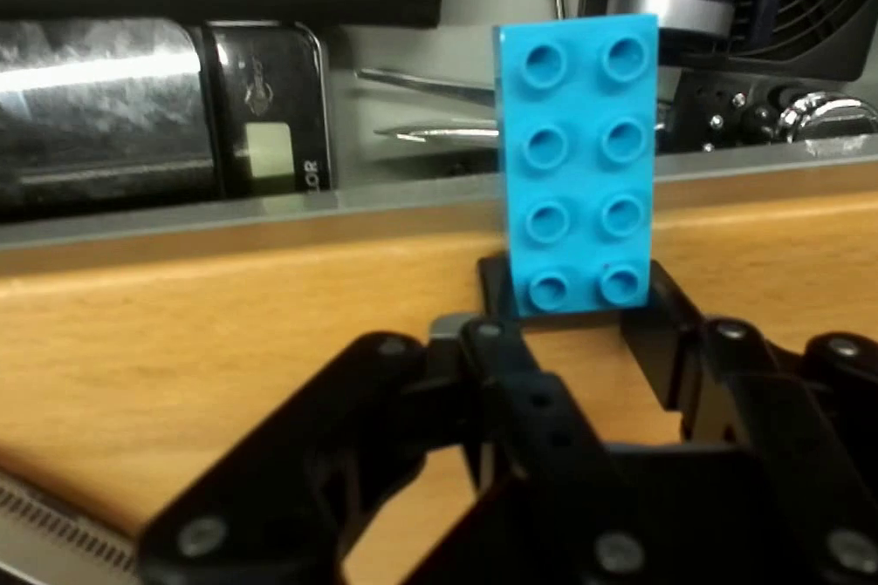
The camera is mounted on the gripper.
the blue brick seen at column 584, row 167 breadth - 34 mm.
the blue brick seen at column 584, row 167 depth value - 143 mm.
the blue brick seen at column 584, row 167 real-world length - 65 mm.
